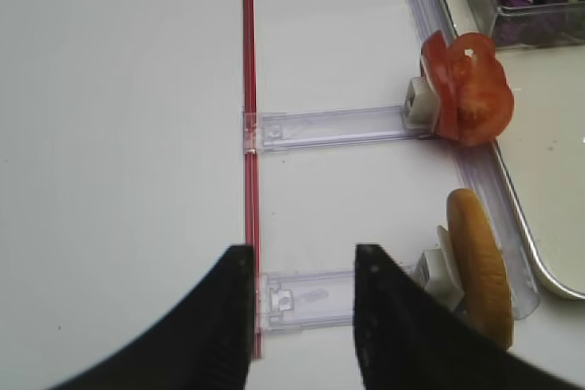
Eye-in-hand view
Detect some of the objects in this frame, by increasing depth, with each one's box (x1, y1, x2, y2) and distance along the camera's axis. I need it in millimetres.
- bread bun: [447, 188, 513, 349]; 246 mm
- red tomato slice: [447, 33, 514, 146]; 363 mm
- red tomato slice: [421, 31, 458, 140]; 366 mm

